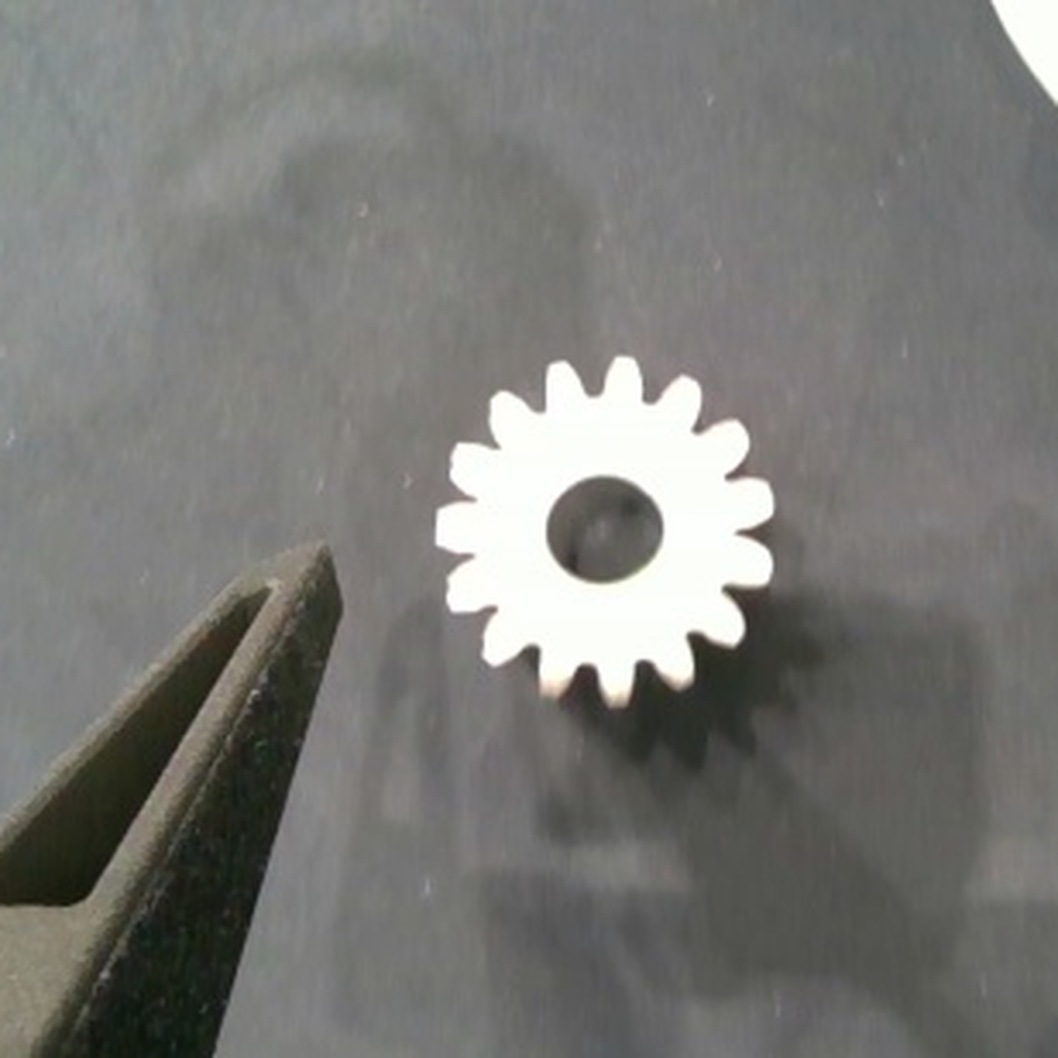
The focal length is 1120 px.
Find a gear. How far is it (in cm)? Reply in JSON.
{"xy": [602, 623], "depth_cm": 13.9}
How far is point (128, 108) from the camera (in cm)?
17.0
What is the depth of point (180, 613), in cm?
16.6
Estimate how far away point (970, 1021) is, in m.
0.161
